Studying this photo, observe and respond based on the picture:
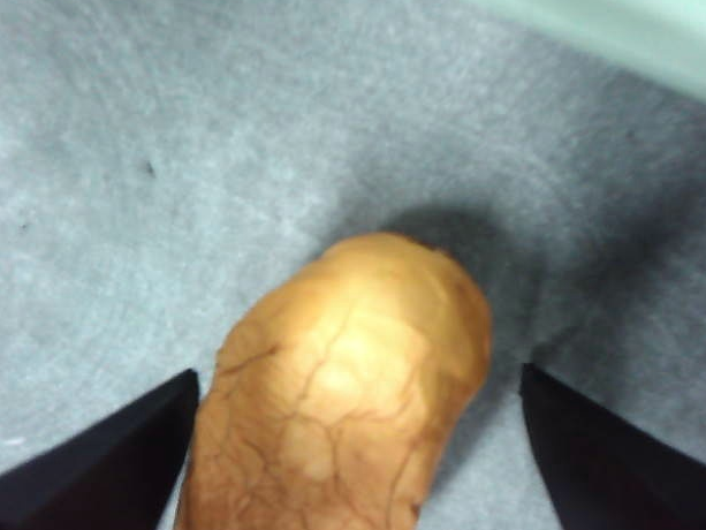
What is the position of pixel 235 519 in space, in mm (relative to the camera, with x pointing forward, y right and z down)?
(94, -21, 46)

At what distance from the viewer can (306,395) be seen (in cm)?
9.0

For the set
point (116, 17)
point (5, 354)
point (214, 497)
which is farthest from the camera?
point (5, 354)

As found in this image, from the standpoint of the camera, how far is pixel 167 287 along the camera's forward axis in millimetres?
146

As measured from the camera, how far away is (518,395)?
0.410 feet

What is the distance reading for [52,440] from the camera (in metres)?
0.163

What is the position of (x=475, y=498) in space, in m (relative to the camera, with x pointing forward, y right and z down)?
(0.131, 0.031, 0.058)

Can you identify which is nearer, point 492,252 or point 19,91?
point 492,252

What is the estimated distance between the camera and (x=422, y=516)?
0.135m

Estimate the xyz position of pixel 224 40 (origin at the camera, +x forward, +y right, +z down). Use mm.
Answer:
(134, -33, -58)

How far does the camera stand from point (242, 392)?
9.4cm

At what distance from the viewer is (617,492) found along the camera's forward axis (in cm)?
8.2

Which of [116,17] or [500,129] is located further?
[116,17]

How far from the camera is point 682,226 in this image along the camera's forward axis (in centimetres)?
11.2

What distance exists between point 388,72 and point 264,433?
86 millimetres

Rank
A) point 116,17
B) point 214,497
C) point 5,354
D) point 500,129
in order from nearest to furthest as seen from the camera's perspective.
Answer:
point 214,497
point 500,129
point 116,17
point 5,354

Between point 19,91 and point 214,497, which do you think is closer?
point 214,497

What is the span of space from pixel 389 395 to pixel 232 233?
2.87 inches

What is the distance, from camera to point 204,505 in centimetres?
9.7

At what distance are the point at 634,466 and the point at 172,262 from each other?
118mm

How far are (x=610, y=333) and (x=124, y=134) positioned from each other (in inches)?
5.31

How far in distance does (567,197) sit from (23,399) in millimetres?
168

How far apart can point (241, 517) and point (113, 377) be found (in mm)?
80
